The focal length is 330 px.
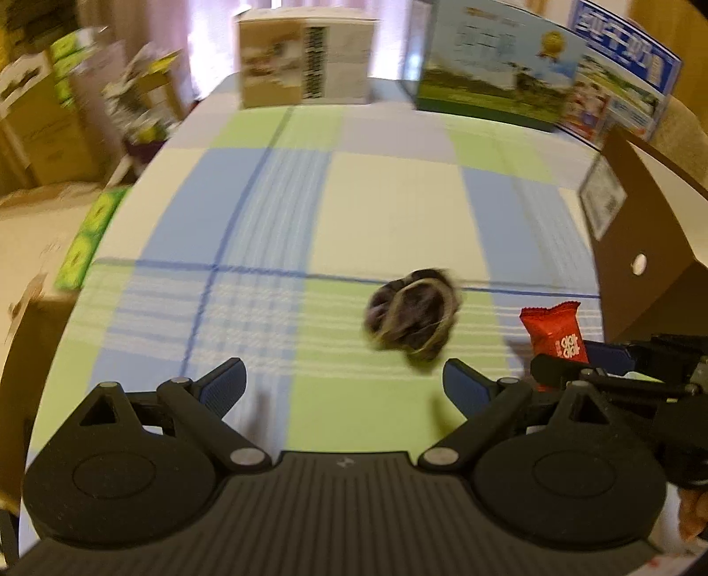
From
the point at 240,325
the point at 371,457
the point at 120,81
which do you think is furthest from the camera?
the point at 120,81

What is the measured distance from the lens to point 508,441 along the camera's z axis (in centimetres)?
6.0

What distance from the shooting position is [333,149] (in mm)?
350

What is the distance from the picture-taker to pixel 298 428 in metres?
0.178

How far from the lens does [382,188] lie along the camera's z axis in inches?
12.34

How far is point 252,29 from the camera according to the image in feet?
1.025

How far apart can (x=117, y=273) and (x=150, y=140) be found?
757 mm

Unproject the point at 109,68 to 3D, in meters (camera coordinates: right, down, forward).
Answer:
(-0.755, -0.684, 0.683)

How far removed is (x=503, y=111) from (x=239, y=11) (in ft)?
3.901

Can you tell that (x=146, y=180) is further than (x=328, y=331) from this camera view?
Yes

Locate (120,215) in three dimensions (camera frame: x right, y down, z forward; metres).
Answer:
(-0.226, -0.066, 0.271)

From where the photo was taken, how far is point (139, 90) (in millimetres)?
691

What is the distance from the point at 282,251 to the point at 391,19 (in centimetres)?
130.9

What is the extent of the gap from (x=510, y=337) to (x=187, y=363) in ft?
0.754

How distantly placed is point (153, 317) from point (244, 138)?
0.247 metres

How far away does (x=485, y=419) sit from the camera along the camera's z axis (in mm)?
72

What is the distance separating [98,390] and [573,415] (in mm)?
138

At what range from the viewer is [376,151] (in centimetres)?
35.4

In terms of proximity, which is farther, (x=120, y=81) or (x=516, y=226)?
(x=120, y=81)

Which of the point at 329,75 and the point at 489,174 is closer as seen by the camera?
the point at 489,174

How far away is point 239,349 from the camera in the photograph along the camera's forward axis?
205mm

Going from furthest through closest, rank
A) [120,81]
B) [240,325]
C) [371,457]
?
[120,81] > [240,325] > [371,457]

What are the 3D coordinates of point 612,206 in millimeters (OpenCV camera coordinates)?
(281, -79, 257)
